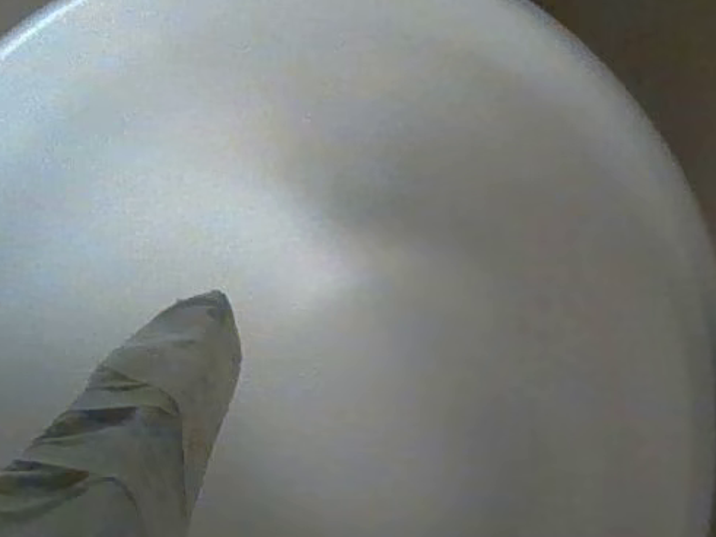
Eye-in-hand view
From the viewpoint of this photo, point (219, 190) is 15.1cm away.
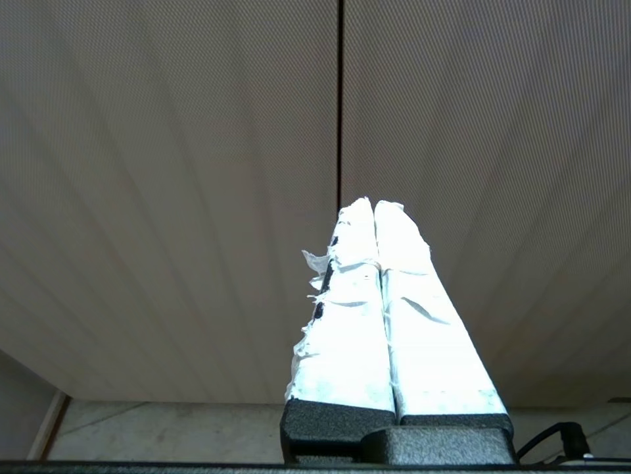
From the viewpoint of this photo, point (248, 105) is 25.1cm away.
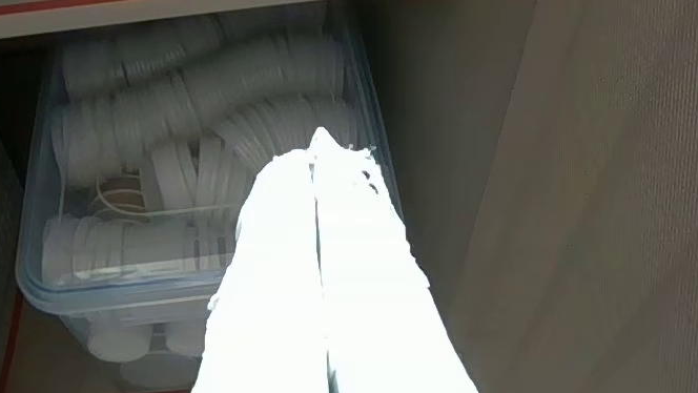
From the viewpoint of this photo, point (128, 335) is 56.6cm away.
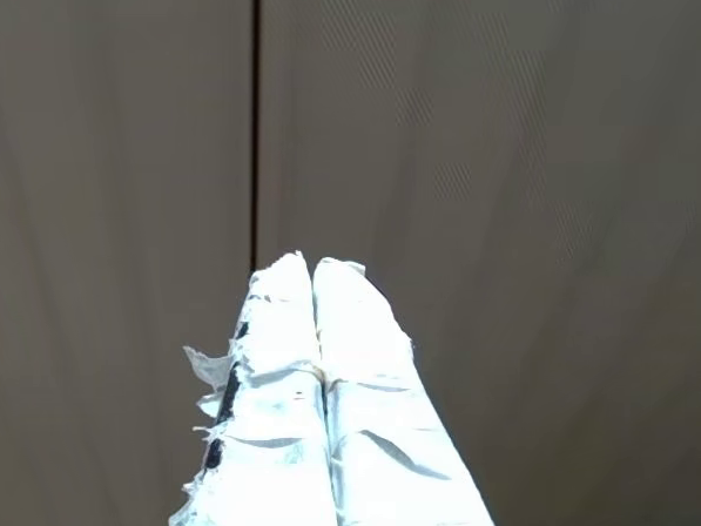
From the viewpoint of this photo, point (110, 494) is 51.0cm away.
